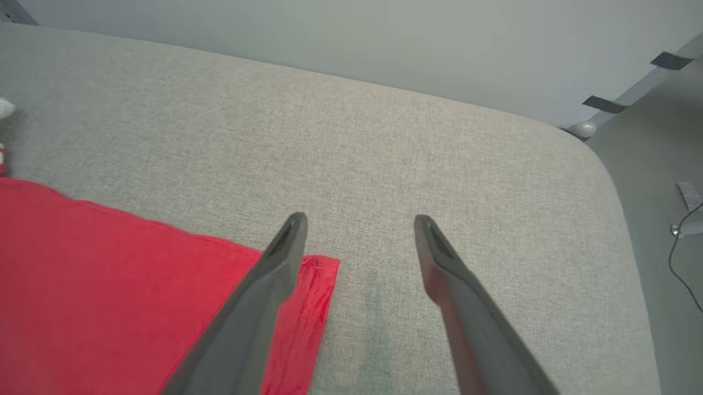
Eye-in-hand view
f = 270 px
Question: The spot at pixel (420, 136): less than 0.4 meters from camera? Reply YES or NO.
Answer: YES

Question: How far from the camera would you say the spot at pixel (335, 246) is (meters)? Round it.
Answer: About 0.20 meters.

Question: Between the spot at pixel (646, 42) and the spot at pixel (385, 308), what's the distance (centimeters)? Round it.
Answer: That's roughly 46 centimeters.

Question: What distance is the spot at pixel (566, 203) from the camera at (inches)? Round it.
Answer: 10 inches or so.

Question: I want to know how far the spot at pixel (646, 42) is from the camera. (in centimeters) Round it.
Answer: 31 centimeters from the camera.

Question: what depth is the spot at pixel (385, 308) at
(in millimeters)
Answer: I'd estimate 189 millimeters.

